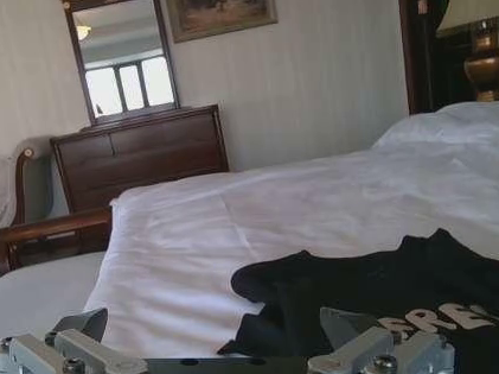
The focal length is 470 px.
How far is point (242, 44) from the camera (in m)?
3.536
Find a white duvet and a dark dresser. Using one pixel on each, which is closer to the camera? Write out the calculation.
White duvet: pixel (475, 171), depth ≈ 101.5 cm
Dark dresser: pixel (107, 159), depth ≈ 316.8 cm
Depths: 101.5 < 316.8
Closer: white duvet
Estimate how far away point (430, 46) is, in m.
3.461
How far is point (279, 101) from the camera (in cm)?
363.4
